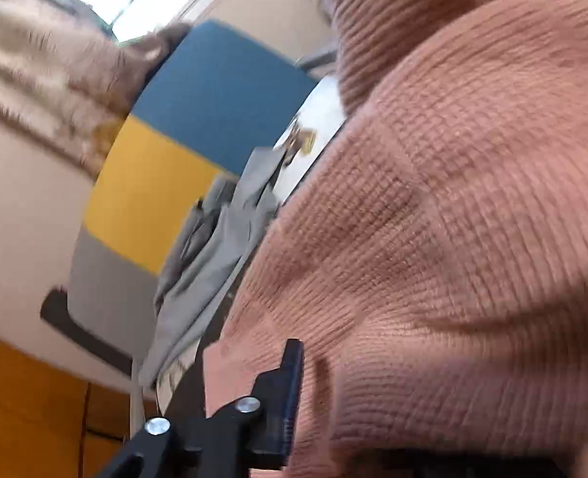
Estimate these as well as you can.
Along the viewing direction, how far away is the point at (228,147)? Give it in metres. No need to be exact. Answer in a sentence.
Relative to the camera, the point at (228,147) sits at a depth of 0.80 m.
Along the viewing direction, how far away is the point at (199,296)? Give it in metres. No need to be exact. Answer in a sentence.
Relative to the camera, the point at (199,296) sits at a depth of 0.68 m.
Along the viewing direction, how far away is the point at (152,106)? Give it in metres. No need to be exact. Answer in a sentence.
Relative to the camera, the point at (152,106) sits at a depth of 0.75 m.
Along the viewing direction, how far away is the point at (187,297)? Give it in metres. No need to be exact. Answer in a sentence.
Relative to the camera, the point at (187,297) sits at a depth of 0.71 m.
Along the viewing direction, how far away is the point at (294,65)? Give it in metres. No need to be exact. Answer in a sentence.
Relative to the camera, the point at (294,65) sits at a depth of 0.77 m.
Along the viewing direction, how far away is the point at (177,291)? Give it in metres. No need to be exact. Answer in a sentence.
Relative to the camera, the point at (177,291) sits at a depth of 0.75 m.
